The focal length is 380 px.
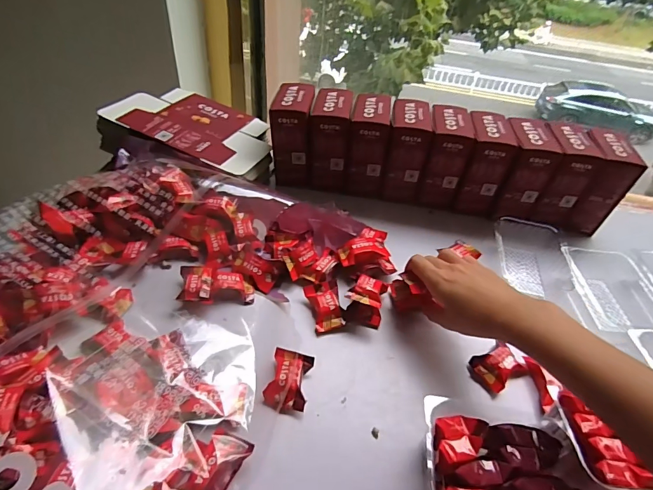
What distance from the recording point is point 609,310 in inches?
17.93

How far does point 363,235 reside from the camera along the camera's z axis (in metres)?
0.492

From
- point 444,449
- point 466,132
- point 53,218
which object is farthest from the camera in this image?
point 466,132

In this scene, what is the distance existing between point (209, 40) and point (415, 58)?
1.806 metres

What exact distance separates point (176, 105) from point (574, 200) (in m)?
0.600

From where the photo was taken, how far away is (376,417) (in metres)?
0.348

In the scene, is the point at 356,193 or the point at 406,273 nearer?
the point at 406,273

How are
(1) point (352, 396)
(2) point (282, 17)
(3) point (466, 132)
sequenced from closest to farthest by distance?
(1) point (352, 396) → (3) point (466, 132) → (2) point (282, 17)

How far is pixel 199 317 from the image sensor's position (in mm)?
399

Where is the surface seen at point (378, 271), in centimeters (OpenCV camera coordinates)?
(6.4, 3.3, 46.5)

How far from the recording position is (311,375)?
14.58 inches

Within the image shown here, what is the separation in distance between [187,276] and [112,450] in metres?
0.189

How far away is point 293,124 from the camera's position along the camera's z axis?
512mm

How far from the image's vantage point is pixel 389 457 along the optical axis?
12.74 inches

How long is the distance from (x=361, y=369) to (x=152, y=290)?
24.7cm

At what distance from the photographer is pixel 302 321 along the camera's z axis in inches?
16.28

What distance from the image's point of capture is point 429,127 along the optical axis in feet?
1.641

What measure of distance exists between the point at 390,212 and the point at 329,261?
164mm

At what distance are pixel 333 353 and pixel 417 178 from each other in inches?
11.32

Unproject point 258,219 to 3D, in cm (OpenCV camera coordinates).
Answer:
(-9.1, -3.5, 51.6)

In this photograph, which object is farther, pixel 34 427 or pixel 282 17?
pixel 282 17

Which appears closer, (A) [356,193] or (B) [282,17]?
(A) [356,193]

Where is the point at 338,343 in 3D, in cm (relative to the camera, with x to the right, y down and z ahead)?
(1.3, 10.3, 40.0)
